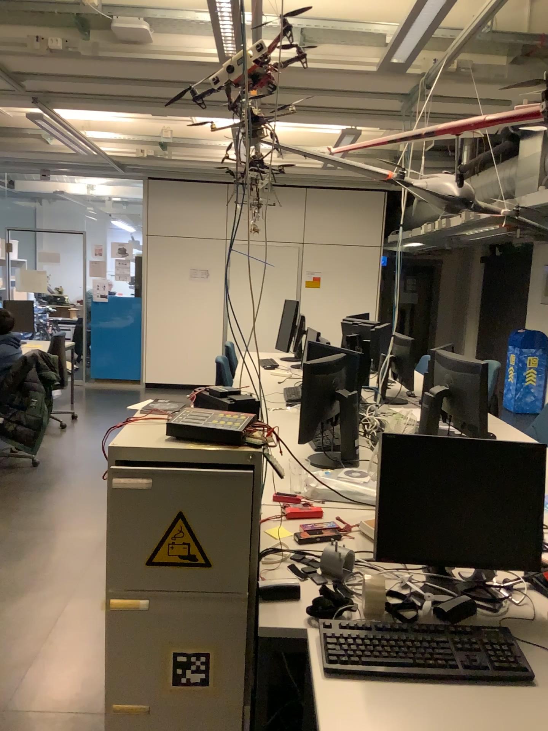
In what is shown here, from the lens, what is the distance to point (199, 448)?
1626 millimetres

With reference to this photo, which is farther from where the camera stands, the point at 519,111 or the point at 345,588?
the point at 519,111

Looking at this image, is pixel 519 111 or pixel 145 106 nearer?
pixel 519 111

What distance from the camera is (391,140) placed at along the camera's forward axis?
1920 millimetres

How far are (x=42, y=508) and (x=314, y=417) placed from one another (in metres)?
2.17

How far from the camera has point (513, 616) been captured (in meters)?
1.55

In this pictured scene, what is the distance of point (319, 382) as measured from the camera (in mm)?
2725

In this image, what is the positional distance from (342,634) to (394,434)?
24.4 inches

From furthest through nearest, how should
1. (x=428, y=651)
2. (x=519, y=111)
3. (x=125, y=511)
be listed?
(x=519, y=111) → (x=125, y=511) → (x=428, y=651)

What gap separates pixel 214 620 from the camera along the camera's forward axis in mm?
1621

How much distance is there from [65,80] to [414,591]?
390cm

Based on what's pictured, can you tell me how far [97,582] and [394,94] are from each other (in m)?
3.43

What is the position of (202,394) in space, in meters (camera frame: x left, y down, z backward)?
(0.23, 0.12, -2.02)

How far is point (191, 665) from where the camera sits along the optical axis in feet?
5.34

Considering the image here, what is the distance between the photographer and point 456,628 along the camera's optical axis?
143 cm

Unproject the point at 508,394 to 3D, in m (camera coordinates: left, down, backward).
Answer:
(-1.55, 0.24, -3.99)

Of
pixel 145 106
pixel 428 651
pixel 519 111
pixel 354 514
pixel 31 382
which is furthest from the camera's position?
pixel 31 382

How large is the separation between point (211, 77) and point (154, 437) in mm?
2911

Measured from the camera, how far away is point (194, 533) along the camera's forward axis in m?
1.59

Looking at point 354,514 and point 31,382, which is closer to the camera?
point 354,514

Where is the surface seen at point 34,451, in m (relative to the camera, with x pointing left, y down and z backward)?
(1.89, 0.74, -4.79)

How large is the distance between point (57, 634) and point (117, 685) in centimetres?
110

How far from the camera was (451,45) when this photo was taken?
318cm
